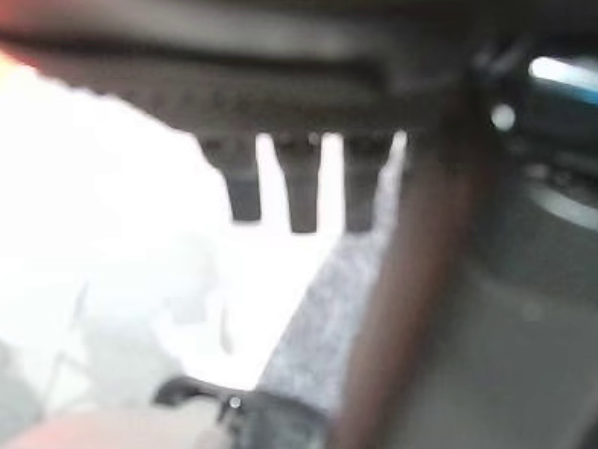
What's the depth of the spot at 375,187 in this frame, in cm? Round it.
15 cm

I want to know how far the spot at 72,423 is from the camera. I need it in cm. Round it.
20 cm

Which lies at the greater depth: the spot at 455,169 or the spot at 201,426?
The spot at 201,426

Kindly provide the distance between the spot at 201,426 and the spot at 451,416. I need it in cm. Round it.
22 cm

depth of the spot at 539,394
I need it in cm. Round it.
6 cm

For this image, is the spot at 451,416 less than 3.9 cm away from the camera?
No

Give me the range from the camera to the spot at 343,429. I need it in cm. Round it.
8 cm

